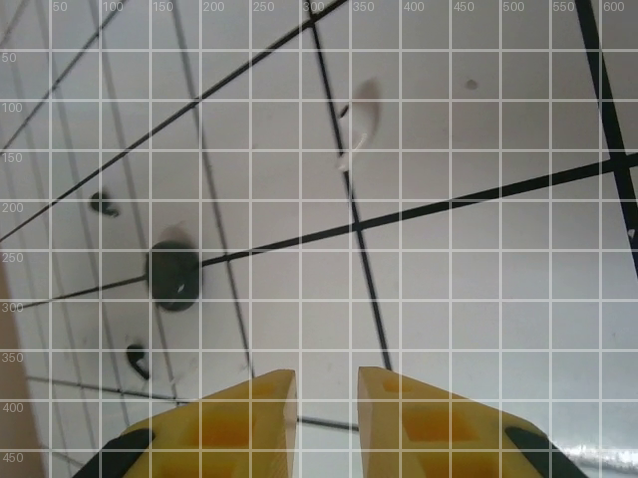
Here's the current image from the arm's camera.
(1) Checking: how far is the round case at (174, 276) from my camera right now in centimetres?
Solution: 25.4 cm.
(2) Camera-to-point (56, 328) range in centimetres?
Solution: 46.1 cm.
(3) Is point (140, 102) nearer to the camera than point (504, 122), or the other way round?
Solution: Point (504, 122).
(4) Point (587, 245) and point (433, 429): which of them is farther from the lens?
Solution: Point (587, 245).
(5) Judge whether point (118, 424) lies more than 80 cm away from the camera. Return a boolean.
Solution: False
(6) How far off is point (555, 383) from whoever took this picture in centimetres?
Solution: 14.0 cm.
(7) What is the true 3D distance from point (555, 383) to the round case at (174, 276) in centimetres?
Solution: 21.3 cm.
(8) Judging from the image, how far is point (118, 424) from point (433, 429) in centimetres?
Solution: 40.9 cm.
